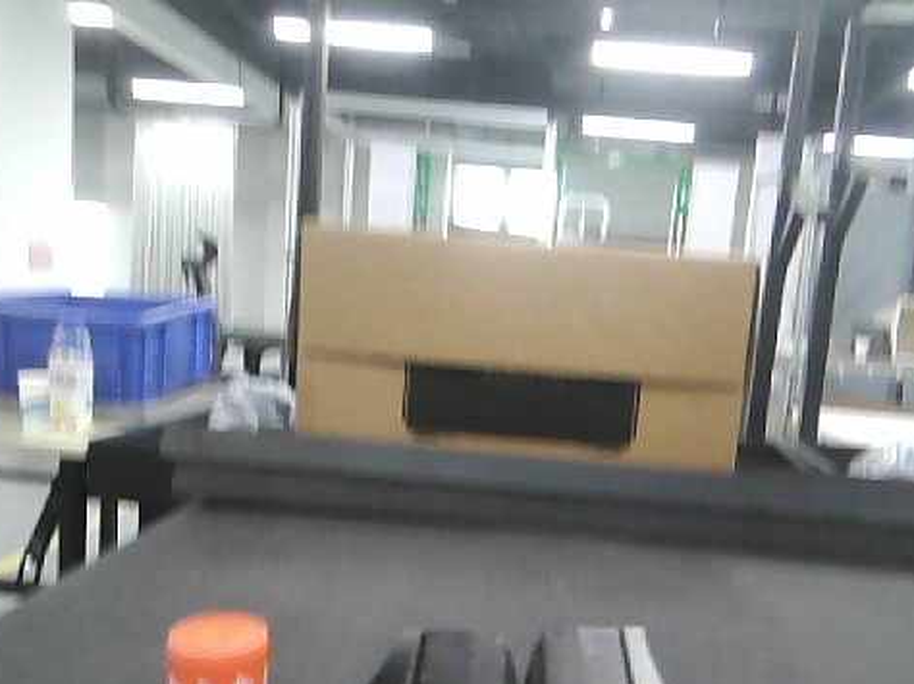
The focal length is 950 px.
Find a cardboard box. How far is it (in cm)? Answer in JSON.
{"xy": [515, 318], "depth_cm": 92.6}
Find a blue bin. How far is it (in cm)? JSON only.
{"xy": [151, 342], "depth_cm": 148.1}
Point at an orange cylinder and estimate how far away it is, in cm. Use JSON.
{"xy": [215, 650], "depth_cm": 42.0}
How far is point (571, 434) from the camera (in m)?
0.943
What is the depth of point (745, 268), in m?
0.960
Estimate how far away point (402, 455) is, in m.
0.924
